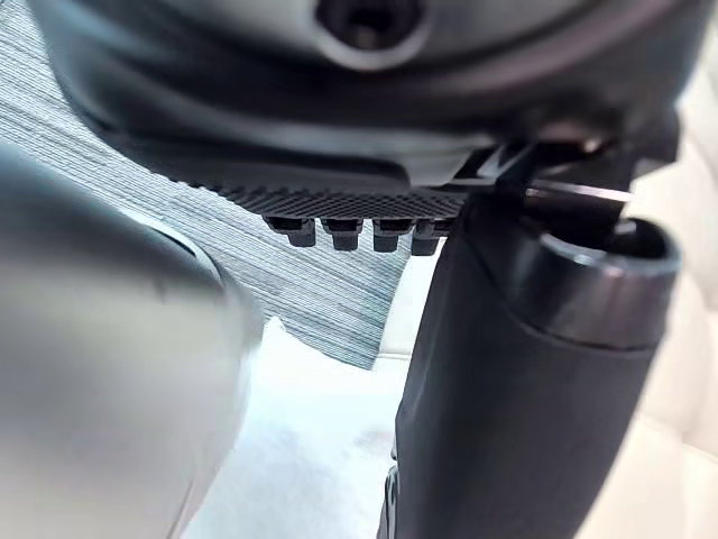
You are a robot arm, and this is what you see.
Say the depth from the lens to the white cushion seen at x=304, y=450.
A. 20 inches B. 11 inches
B
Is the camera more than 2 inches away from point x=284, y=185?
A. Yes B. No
A
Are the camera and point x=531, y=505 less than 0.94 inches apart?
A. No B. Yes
A
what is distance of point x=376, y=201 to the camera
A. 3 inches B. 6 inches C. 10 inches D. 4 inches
A
